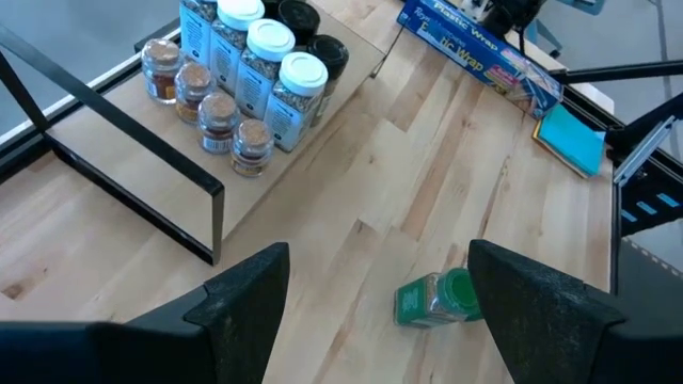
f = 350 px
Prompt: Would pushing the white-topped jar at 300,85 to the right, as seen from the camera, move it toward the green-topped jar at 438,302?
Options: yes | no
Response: yes

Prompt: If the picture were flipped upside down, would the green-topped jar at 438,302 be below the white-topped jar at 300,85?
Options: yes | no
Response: no

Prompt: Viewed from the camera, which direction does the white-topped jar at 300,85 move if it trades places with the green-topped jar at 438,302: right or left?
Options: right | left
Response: right

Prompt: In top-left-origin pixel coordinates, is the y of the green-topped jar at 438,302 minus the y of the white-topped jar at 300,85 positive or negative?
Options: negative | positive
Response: positive

